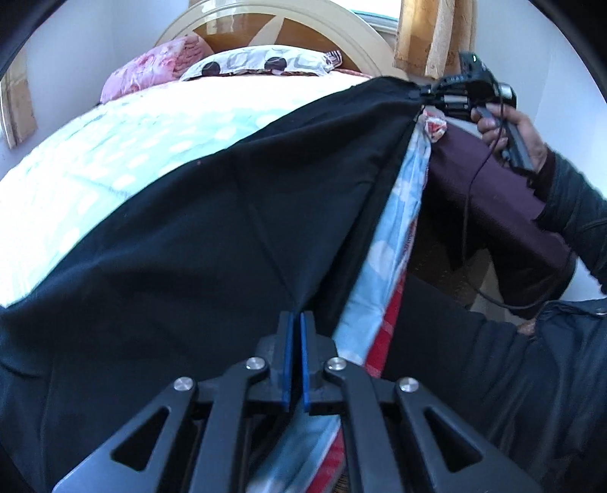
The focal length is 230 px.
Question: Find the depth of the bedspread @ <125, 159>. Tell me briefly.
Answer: In camera coordinates, the bedspread @ <125, 159> has a depth of 0.234 m.

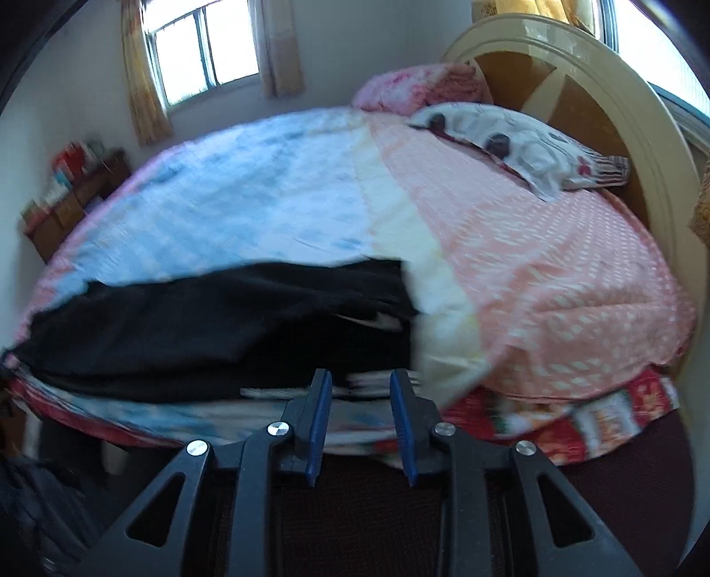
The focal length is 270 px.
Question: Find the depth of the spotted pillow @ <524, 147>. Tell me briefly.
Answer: In camera coordinates, the spotted pillow @ <524, 147> has a depth of 0.416 m.

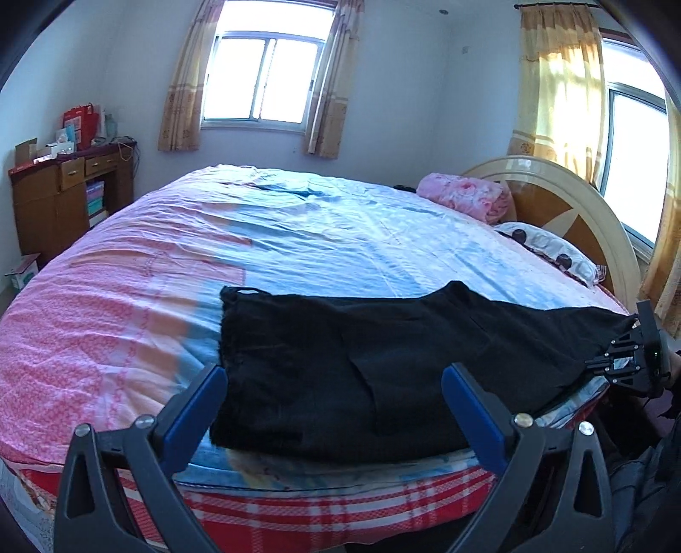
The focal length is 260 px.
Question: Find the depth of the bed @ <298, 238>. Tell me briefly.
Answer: In camera coordinates, the bed @ <298, 238> has a depth of 0.475 m.

